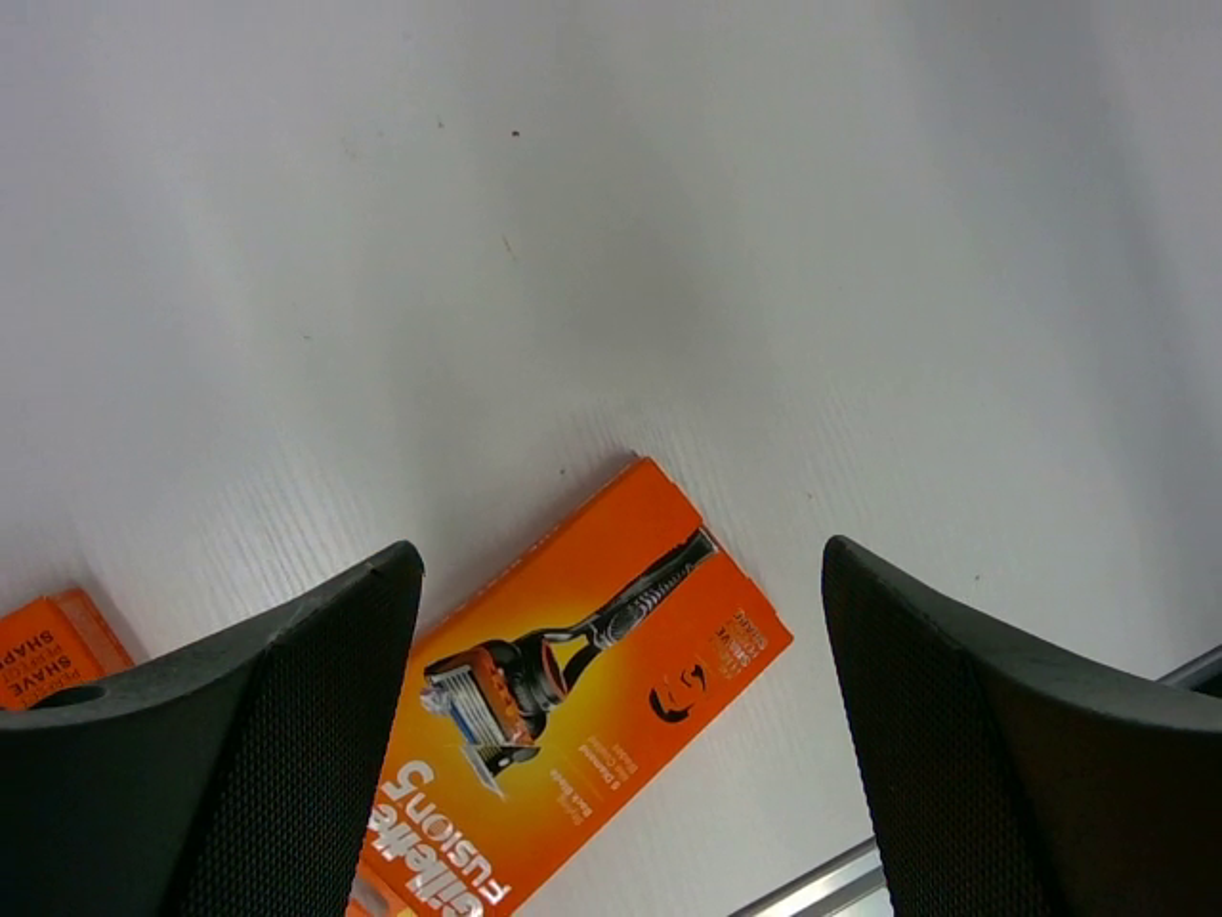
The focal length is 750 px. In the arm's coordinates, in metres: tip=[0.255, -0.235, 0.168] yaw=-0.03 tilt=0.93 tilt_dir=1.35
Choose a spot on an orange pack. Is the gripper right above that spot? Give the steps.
Orange pack: at (569, 679)
Spot straight below the gripper: (523, 519)
Gap right in the picture ≈ 0.016 m
Gap up in the picture ≈ -0.061 m
Picture right, in the arm's axes = (cos(yaw), sin(yaw)) = (cos(-0.03), sin(-0.03)) = (1.000, -0.030)
Picture up, in the arm's axes = (-sin(yaw), cos(yaw)) = (0.030, 1.000)
Move = gap right × picture right + gap up × picture up = 0.016 × (1.000, -0.030) + (-0.061) × (0.030, 1.000) = (0.014, -0.061) m
New position = tip + move = (0.255, -0.235) + (0.014, -0.061) = (0.269, -0.296) m
Distance to move = √(0.014² + (-0.061)²) = 0.063 m
Lined up (within 0.02 m)? 0.063 ≥ 0.02, so no
